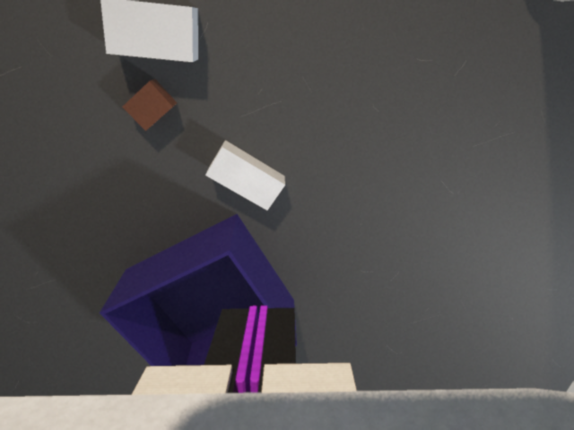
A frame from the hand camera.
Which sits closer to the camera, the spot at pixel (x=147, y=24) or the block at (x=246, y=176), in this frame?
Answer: The spot at pixel (x=147, y=24)
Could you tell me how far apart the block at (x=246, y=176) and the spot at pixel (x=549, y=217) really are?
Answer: 29.9 cm
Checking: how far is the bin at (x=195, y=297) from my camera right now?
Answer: 40.9 cm
